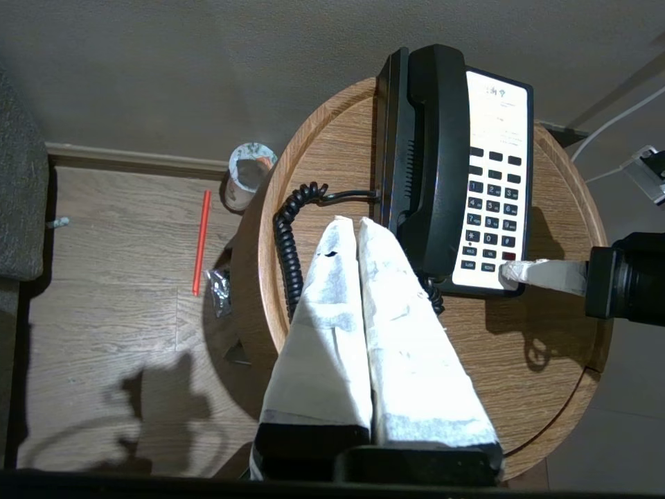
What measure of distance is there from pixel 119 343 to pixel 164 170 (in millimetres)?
367

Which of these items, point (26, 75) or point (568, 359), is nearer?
point (568, 359)

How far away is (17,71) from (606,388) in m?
1.218

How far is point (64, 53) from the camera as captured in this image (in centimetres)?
54.0

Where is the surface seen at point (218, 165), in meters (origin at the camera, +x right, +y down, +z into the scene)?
(-0.241, -0.176, 0.924)

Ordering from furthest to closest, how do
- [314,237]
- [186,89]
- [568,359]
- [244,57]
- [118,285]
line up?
[118,285], [186,89], [244,57], [568,359], [314,237]

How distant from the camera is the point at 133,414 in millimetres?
819

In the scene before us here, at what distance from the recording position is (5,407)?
0.637m

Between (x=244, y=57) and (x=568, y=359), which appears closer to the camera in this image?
(x=568, y=359)

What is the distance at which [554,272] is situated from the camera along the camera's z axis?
36.9 cm

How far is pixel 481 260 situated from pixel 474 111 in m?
0.140

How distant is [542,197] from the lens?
502 mm

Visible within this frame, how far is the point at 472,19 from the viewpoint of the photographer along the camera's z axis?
50.7 cm

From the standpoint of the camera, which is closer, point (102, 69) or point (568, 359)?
point (568, 359)

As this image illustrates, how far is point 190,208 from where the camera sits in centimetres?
95.5

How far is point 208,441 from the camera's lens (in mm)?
862

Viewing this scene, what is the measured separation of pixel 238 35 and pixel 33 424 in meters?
0.745

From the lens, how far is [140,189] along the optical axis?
0.926 meters

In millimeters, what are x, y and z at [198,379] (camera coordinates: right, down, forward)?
(-272, 263, 878)

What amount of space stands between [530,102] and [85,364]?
0.836m

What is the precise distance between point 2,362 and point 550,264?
727 millimetres

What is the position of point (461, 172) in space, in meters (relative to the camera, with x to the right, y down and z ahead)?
(0.104, -0.062, 0.365)

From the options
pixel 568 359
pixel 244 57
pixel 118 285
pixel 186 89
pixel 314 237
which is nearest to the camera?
pixel 314 237
